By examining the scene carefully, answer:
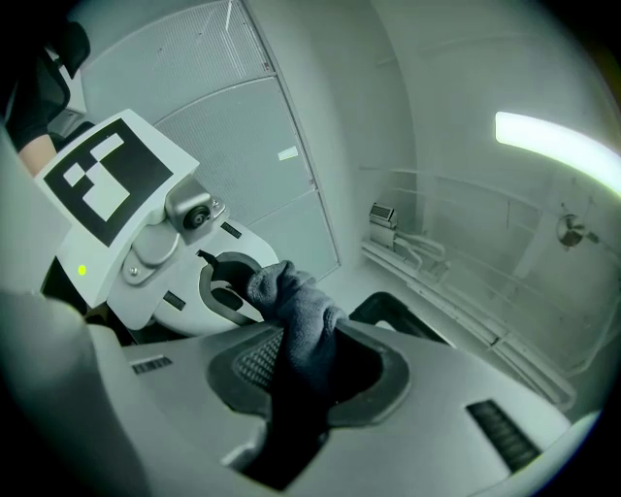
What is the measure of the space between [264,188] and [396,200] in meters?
1.844

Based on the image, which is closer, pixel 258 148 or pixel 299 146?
pixel 258 148

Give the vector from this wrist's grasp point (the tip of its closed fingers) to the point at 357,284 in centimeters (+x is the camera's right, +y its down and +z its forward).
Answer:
(68.1, 51.5, 189.1)

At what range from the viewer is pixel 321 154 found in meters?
1.273

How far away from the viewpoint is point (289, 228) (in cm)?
146.5

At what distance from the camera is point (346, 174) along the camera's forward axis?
4.836 feet

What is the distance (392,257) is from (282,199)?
1.433 m

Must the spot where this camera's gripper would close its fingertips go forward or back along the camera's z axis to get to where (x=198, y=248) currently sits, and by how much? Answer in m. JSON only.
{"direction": "back", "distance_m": 0.021}

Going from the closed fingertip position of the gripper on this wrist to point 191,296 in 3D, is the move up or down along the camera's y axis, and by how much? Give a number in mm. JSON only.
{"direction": "up", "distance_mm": 21}

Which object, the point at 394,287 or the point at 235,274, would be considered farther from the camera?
the point at 394,287

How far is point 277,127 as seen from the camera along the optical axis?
101.4cm

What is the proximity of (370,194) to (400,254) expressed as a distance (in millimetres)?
894

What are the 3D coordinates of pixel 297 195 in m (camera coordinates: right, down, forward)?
(-0.126, -0.479, 1.360)

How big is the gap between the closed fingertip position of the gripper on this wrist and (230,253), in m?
0.070

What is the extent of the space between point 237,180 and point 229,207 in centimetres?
23.4

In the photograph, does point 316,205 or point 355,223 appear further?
point 355,223

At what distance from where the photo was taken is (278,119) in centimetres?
99.0

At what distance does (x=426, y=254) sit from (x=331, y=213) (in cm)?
121.2

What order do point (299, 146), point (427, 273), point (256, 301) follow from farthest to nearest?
1. point (427, 273)
2. point (299, 146)
3. point (256, 301)

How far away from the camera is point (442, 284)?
118.4cm

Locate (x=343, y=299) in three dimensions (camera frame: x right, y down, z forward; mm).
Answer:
(461, 746, 1912)

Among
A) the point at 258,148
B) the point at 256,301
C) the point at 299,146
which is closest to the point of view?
the point at 256,301

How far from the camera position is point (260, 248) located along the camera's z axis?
0.377 feet

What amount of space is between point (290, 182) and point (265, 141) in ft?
1.361

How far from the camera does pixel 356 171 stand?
4.941ft

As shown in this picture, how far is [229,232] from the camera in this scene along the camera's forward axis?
4.11 inches

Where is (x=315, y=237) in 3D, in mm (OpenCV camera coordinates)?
(61, -91, 1661)
